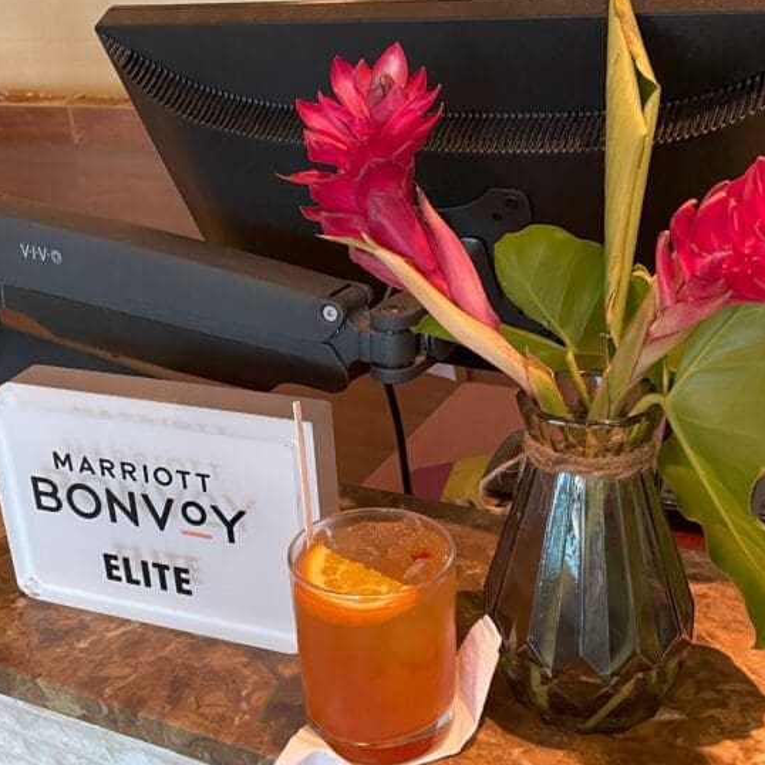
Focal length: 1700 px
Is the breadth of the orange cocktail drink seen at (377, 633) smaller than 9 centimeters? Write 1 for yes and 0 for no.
1

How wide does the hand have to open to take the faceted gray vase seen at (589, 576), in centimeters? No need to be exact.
9 centimeters

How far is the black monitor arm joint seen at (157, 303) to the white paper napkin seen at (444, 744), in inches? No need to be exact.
11 inches

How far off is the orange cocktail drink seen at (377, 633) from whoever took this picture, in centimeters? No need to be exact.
74 centimeters

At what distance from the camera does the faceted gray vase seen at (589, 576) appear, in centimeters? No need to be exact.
76 centimeters

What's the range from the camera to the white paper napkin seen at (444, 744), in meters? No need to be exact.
0.78 meters

